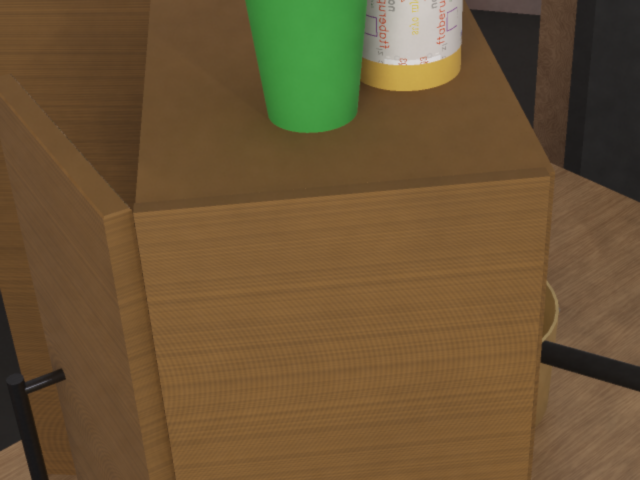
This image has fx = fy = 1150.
The distance between the lens and pixel [591, 360] is 1.05m.
From where the picture was taken, pixel [148, 441] is about 0.60m away.
Along the camera's viewing axis, pixel [79, 86] is 0.89m out.
From the viewpoint of this photo, pixel [498, 83] is 0.61m away.
Looking through the camera, pixel [388, 473] is about 0.62m away.
